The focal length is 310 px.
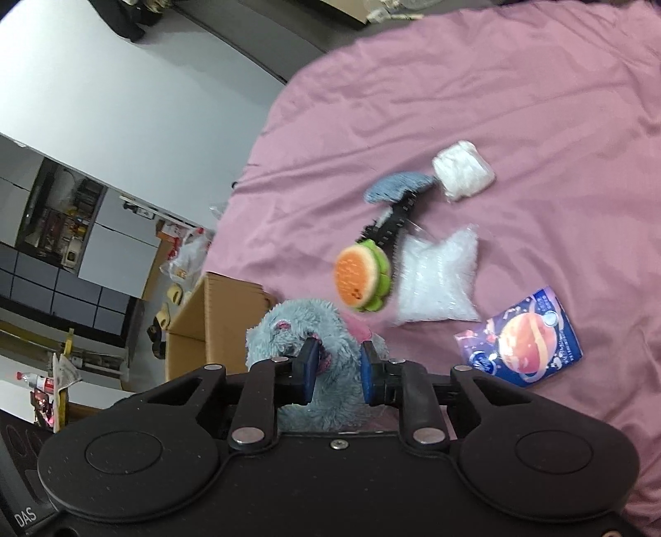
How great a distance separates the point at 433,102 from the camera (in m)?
0.286

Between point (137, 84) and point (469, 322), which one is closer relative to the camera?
point (469, 322)

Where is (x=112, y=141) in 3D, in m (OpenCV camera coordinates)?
(-0.988, -0.576, 0.979)

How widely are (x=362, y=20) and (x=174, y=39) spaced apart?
109.5 centimetres

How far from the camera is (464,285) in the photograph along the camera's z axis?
0.195 metres

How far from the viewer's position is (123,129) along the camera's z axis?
0.999 meters

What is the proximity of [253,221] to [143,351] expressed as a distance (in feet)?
7.647

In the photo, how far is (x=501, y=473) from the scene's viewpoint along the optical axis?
42 millimetres

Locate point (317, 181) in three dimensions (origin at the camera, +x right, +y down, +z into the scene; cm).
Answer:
(-2.7, -11.6, 37.5)

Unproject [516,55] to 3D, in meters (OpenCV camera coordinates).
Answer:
(0.181, -0.222, 0.216)

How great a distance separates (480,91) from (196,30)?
1.529 m

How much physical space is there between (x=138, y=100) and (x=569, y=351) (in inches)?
61.82

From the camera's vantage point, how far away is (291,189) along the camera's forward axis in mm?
416

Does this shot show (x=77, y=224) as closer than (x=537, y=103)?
No

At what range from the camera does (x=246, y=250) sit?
0.448 m

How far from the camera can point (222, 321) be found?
0.944 ft

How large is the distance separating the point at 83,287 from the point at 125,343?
71.3 cm

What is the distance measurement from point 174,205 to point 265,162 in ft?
3.256

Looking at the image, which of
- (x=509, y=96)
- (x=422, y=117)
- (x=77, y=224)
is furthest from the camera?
(x=77, y=224)

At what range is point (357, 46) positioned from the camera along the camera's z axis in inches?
16.48

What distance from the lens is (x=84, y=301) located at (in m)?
2.186

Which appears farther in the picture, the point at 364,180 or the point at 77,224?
the point at 77,224

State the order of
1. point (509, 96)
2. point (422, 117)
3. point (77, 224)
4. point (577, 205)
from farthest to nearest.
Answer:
point (77, 224), point (422, 117), point (509, 96), point (577, 205)
